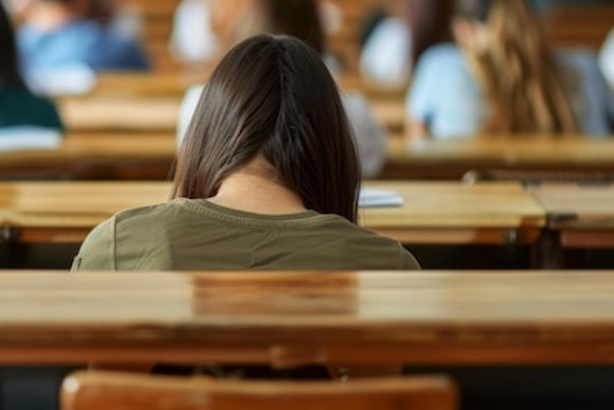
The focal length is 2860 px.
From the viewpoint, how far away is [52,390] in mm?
5273

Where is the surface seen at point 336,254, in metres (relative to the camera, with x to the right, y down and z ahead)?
(0.05, 0.08, 4.50)

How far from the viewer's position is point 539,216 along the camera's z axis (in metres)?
5.80

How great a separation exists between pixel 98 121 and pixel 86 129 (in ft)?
1.71

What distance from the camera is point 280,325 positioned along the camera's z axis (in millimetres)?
3944

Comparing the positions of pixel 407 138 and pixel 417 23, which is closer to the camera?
pixel 407 138

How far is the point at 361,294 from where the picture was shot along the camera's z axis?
4.23m

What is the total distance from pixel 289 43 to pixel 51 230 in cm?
128

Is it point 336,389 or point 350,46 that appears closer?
point 336,389

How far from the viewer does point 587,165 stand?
7.72 meters

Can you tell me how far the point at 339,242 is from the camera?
177 inches

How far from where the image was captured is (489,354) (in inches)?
164

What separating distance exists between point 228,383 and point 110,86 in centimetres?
743

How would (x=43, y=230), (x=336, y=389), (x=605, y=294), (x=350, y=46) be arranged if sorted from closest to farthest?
(x=336, y=389) < (x=605, y=294) < (x=43, y=230) < (x=350, y=46)

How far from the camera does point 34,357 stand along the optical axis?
407cm

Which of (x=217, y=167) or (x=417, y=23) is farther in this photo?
(x=417, y=23)

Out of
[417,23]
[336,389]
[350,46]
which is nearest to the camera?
[336,389]

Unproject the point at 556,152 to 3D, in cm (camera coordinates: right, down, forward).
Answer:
(69, -14, 786)

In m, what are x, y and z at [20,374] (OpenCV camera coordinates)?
(-0.54, 0.32, 5.38)

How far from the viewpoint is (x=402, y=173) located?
8.04 metres

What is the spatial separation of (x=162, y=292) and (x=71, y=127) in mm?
6109

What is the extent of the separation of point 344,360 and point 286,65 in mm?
681

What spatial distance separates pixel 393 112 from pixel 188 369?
652 centimetres
